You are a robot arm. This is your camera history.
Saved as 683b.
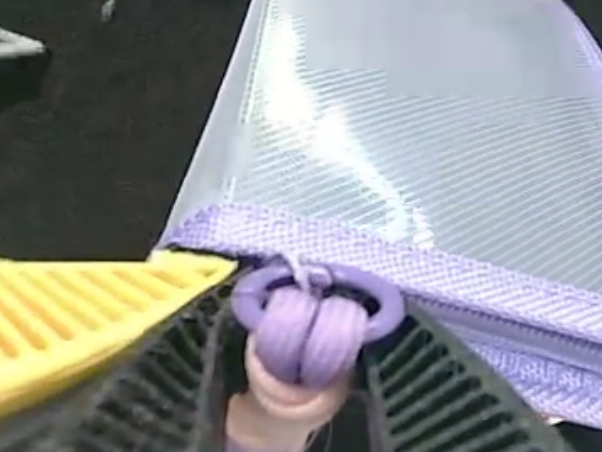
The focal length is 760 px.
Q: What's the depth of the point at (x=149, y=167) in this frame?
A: 26.1 cm.
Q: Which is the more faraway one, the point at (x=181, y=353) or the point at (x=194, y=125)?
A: The point at (x=194, y=125).
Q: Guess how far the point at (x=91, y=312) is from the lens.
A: 12.2 cm.
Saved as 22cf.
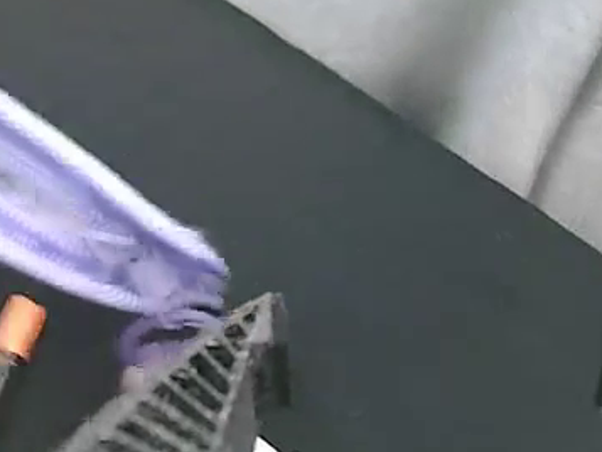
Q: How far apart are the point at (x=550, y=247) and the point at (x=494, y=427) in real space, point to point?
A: 13.0 cm.
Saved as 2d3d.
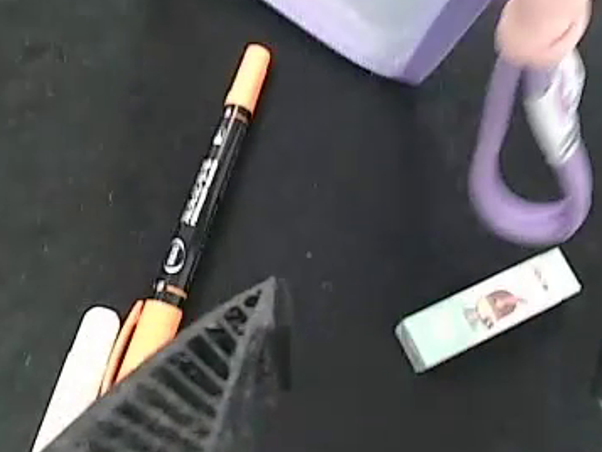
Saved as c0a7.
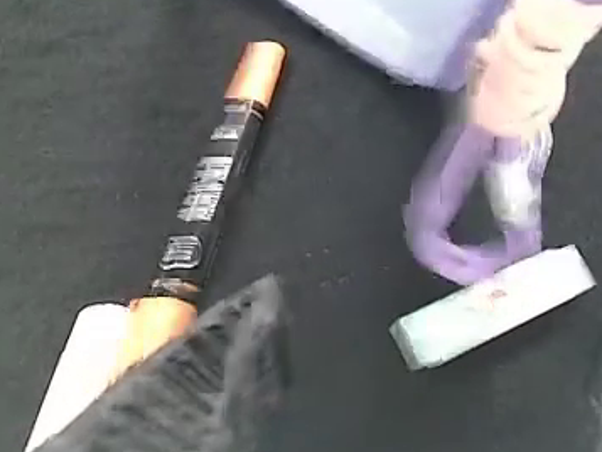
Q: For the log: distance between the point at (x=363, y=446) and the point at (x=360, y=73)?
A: 12.9 cm.
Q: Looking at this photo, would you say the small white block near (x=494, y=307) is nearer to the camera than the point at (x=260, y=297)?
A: No.
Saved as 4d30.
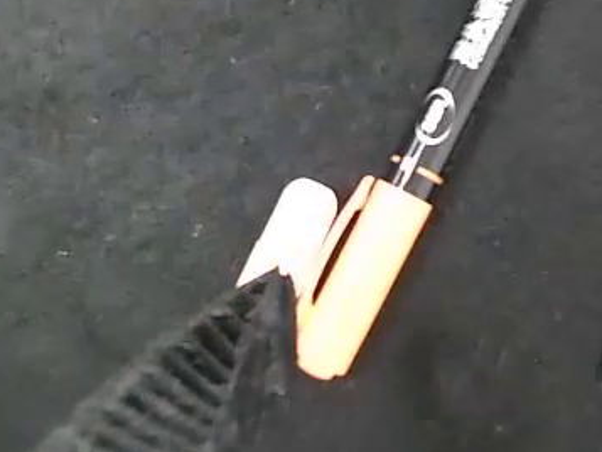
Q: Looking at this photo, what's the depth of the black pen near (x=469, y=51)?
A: 14.1 cm.
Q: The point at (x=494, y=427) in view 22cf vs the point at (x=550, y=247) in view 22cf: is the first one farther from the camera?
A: No.
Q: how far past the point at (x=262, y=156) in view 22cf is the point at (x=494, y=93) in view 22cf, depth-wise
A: 9.3 cm.
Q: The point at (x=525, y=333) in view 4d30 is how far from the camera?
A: 15.1 cm.
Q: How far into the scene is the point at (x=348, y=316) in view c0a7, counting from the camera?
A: 24.6 cm.
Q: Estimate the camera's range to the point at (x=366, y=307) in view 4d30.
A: 14.4 cm.
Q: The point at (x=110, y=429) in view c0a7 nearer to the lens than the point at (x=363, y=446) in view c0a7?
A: Yes.
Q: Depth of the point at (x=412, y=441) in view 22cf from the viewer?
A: 31.4 cm.
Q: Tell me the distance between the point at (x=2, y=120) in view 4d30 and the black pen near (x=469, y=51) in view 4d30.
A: 8.9 cm.
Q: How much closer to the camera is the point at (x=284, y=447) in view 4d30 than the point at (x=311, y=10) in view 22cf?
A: 37.6 cm.
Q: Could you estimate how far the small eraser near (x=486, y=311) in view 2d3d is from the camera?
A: 24.6 cm.
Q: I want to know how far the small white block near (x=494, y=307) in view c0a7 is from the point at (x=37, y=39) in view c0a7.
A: 17.6 cm.
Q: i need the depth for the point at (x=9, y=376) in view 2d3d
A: 23.4 cm.
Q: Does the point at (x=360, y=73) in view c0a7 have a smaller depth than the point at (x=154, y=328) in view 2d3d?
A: No.
